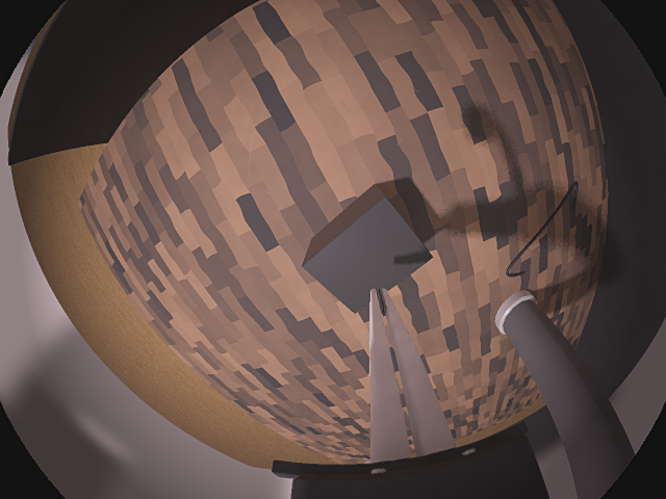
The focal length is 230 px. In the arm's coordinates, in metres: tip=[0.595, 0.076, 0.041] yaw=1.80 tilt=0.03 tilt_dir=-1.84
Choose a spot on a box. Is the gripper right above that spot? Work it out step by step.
Box: pixel (364, 251)
Spot straight below the gripper: (372, 265)
Gap right in the picture ≈ -0.007 m
Gap up in the picture ≈ 0.014 m
Picture right, in the arm's axes = (cos(yaw), sin(yaw)) = (cos(1.80), sin(1.80)) = (-0.227, 0.974)
Picture up, in the arm's axes = (-sin(yaw), cos(yaw)) = (-0.974, -0.227)
Move = gap right × picture right + gap up × picture up = -0.007 × (-0.227, 0.974) + 0.014 × (-0.974, -0.227) = (-0.012, -0.010) m
Target = tip + move = (0.595, 0.076) + (-0.012, -0.010) = (0.583, 0.066) m
Distance to move = √((-0.012)² + (-0.010)²) = 0.016 m
Lined up (within 0.02 m)? 0.016 < 0.02, so yes
